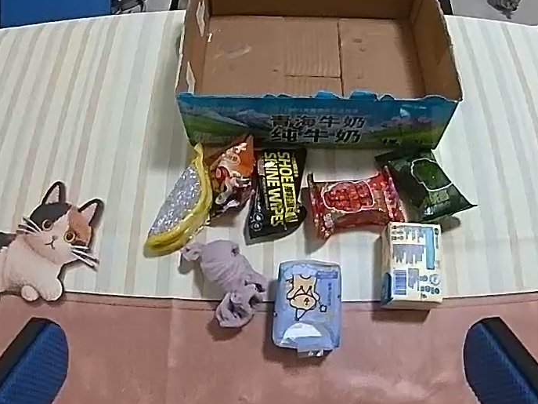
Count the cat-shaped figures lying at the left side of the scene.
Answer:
There is one cat-shaped figure.
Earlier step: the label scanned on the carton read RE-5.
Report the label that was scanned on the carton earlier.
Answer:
The label was RE-5.
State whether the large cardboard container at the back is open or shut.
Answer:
The cardboard container is open.
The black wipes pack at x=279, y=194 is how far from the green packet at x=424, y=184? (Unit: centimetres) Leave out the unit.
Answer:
17.8
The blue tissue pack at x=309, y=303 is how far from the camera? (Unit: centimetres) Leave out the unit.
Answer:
51.2
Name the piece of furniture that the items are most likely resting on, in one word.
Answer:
Table
